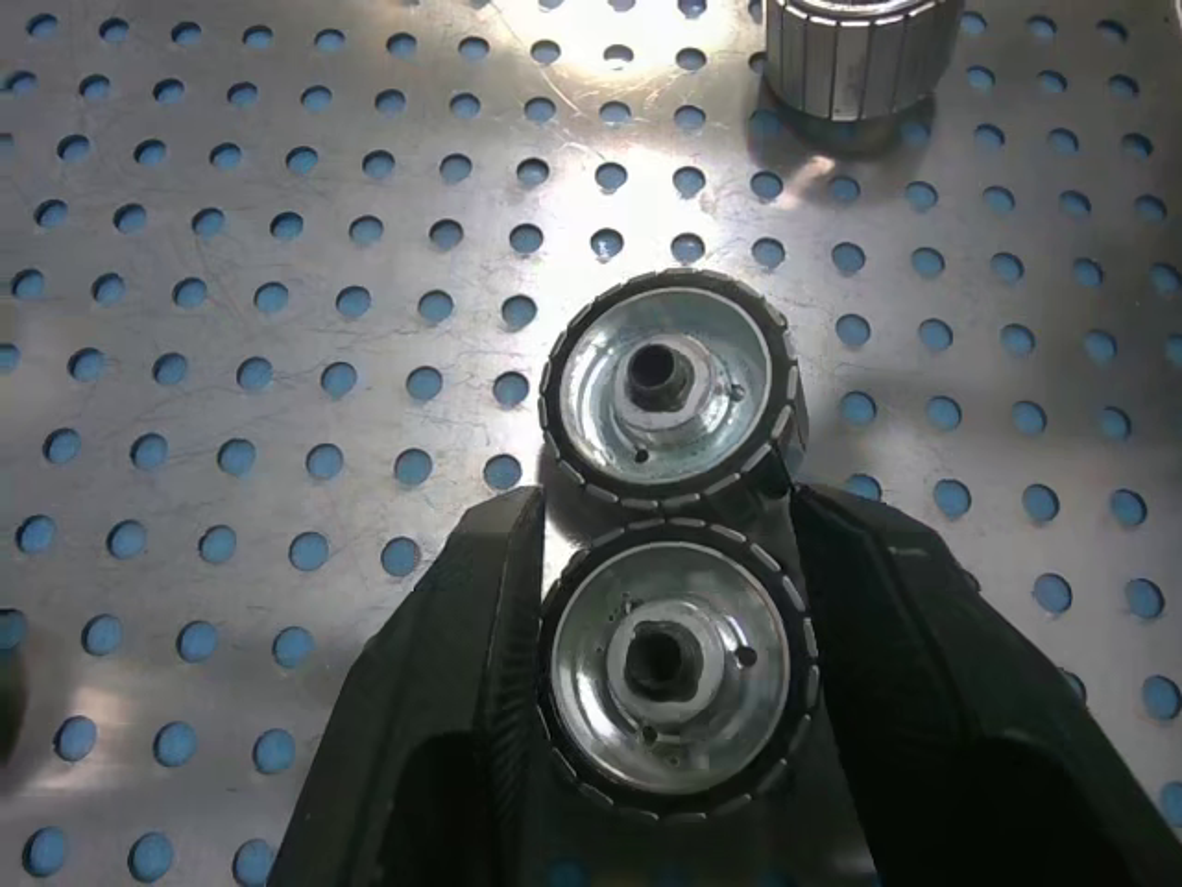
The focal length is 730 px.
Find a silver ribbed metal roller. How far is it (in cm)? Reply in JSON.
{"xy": [846, 60], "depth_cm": 13.2}
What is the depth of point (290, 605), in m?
0.12
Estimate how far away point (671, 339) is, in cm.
10.9
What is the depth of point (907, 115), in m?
0.14
